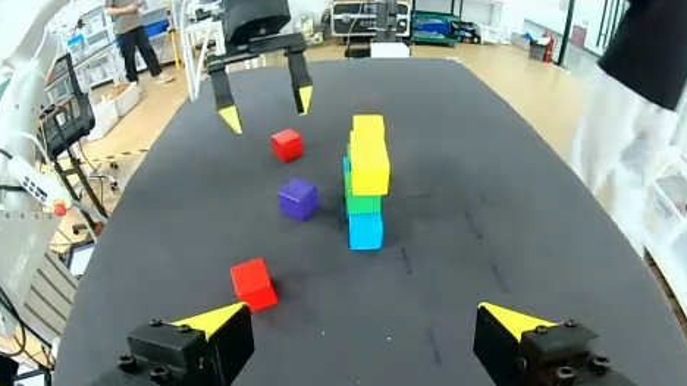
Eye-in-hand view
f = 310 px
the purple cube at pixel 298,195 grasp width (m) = 0.042
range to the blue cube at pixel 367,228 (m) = 0.286
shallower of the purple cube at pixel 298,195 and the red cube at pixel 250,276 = red cube
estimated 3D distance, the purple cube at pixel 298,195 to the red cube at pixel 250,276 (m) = 0.104
